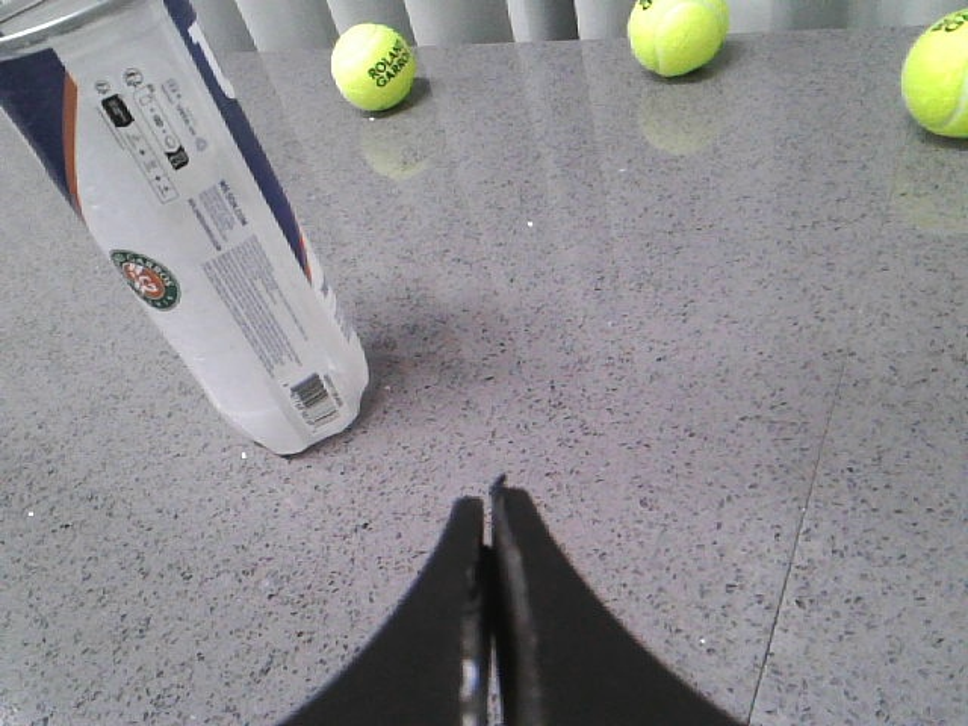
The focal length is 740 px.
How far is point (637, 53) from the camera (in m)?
0.518
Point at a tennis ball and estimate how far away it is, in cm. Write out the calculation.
Pixel: (371, 64)
Edge pixels: (348, 29), (397, 102)
Span in the image = √((397 − 348)² + (102 − 29)²) = 88 px
Actual span ≈ 6.8 cm
Depth = focal length × actual span ÷ span in the image = 740 × 6.8 ÷ 88 = 57.2 cm
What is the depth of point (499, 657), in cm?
9.4
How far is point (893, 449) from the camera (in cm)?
27.0
